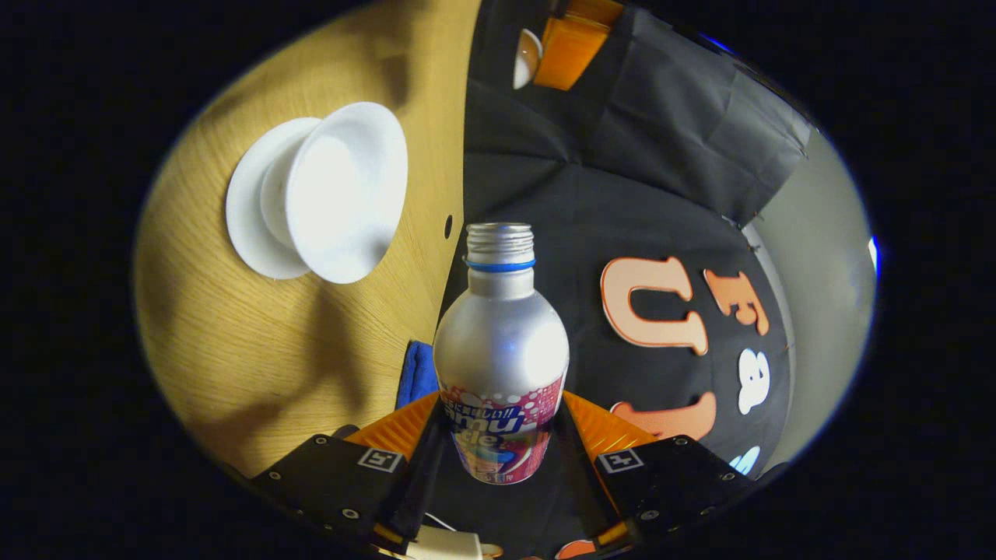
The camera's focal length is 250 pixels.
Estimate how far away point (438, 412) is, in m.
0.112
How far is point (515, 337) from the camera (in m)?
0.090
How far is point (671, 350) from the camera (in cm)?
46.8
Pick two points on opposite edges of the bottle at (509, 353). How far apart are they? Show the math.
Real size ~ 5.7 cm
Edges: (433, 353), (569, 353)
Size in the image = 569 - 433 = 136 px
